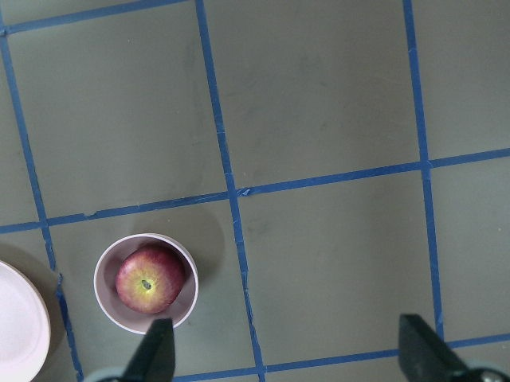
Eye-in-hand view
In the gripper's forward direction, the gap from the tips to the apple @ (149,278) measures 238 mm.
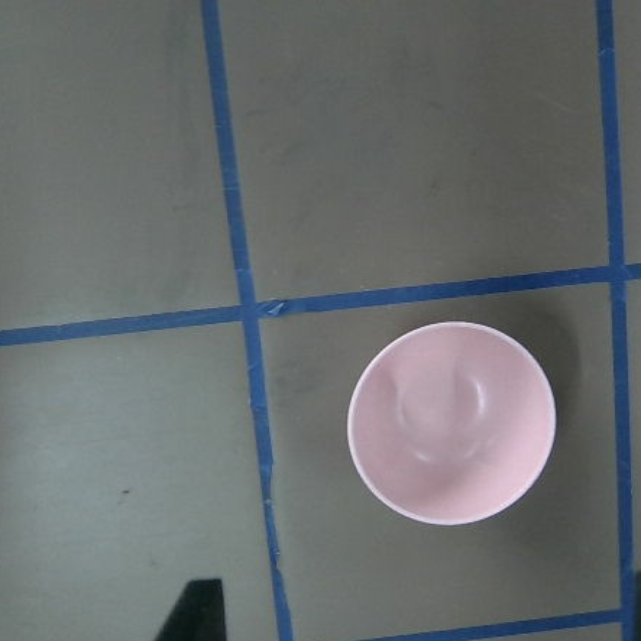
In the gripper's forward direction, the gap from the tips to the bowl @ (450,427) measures 269 mm.
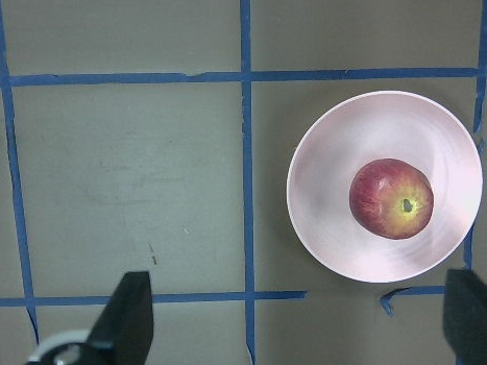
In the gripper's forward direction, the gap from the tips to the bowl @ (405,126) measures 345 mm.
